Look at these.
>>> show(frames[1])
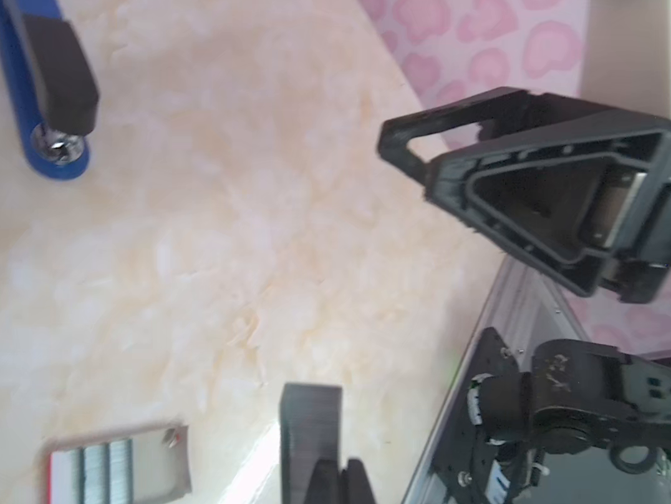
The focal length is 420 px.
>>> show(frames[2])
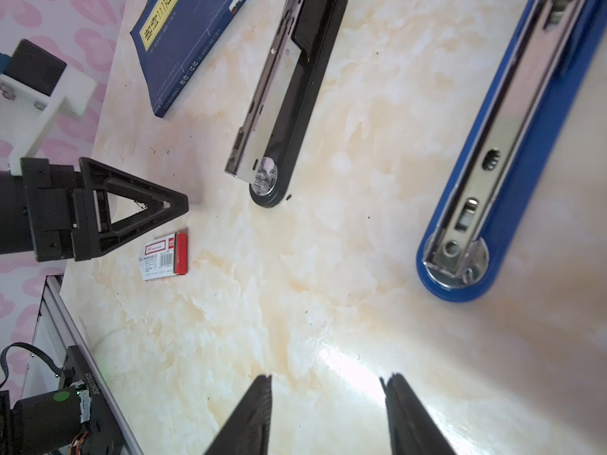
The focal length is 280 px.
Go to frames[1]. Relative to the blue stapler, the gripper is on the right.
